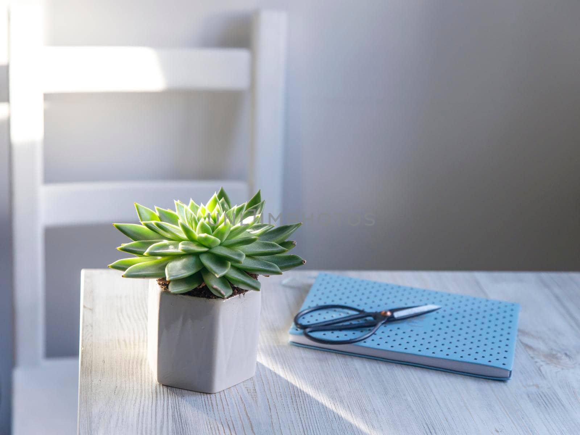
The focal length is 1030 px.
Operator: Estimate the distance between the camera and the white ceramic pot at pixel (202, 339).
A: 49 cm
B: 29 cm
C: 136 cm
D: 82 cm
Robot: D
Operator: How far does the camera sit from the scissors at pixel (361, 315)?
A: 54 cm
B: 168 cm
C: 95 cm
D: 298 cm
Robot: C
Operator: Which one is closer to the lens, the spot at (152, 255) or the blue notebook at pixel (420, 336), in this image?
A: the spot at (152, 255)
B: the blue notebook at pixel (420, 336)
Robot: A
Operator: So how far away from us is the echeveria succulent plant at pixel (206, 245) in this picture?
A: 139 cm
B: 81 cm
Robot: B
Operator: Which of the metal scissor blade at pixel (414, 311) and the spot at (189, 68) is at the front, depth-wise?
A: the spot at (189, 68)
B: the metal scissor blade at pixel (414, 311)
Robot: B
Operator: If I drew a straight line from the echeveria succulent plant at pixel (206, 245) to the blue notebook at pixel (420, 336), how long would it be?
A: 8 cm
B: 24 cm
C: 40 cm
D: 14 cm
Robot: B
